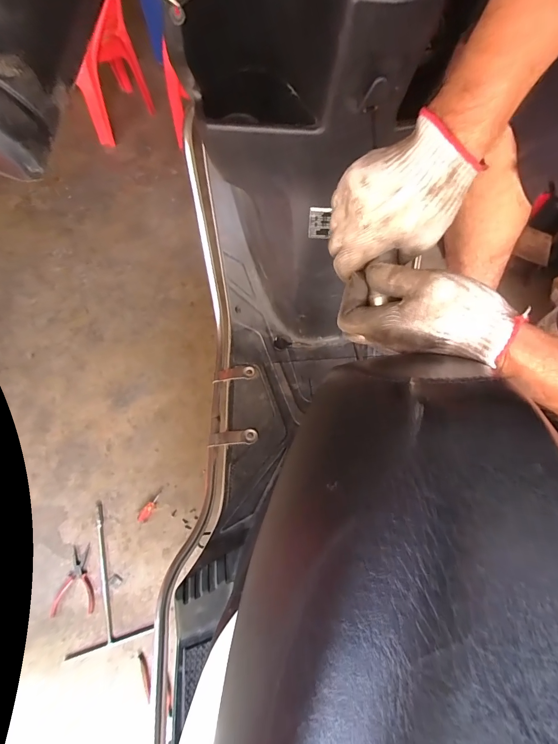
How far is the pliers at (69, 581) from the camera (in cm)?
80.1
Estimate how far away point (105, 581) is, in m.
0.799
